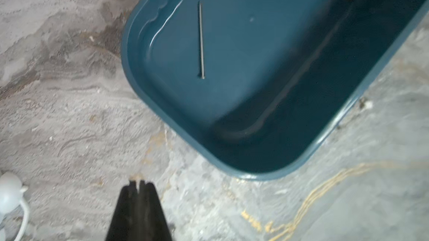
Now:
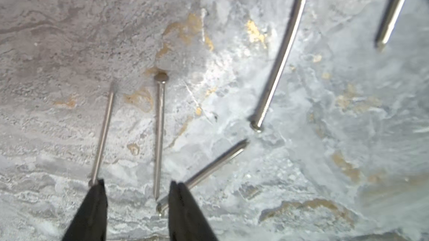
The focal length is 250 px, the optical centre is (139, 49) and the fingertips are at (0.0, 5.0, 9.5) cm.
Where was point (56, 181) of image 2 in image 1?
out of view
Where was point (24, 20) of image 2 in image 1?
[83, 134]
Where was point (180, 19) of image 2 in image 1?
[156, 133]
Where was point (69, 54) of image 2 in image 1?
[103, 152]
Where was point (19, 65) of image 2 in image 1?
[76, 159]
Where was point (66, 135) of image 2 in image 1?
[94, 206]
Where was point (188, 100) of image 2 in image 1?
[162, 178]
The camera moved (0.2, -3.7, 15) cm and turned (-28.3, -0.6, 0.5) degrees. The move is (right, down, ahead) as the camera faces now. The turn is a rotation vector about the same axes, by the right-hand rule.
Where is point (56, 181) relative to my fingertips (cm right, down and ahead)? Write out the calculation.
Same point in image 1: out of view, so can't triangulate
Depth ≈ 17.1 cm
Right of the camera ≈ -5.7 cm
Down from the camera ≈ 8.5 cm
Offset = (right, down, depth) − fingertips = (-5.7, 8.5, 17.1) − (0.0, 5.0, 9.5) = (-5.7, 3.5, 7.6) cm
Between the fingers? no
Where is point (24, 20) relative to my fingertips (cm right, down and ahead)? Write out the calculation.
Same point in image 1: (83, 134)
Lens distortion: small
With the camera's turn undone = (83, 134) rotated by (28.3, 0.6, -0.5) degrees = (88, 7)
Shift in x = 88 − 24 = 64 px
Pixels from centre = 88 − 139 = -51 px
Depth = (focal length × move right − pixels from centre × move ahead) ÷ shift = (250 × 0.2 − (-51) × 15) ÷ 64 = (50 − (-765)) ÷ 64 = 815 ÷ 64 = 12.7 cm
Right of the camera = (x − centre x) × depth ÷ focal length = (24 − 139) × 12.7 ÷ 250 = -5.8 cm
Down from the camera = (y − centre y) × depth ÷ focal length = (20 − 49) × 12.7 ÷ 250 = -1.5 cm
Offset = (right, down, depth) − fingertips = (-5.8, -1.5, 12.7) − (0.0, 5.0, 9.5) = (-5.8, -6.5, 3.2) cm
Between the fingers? no
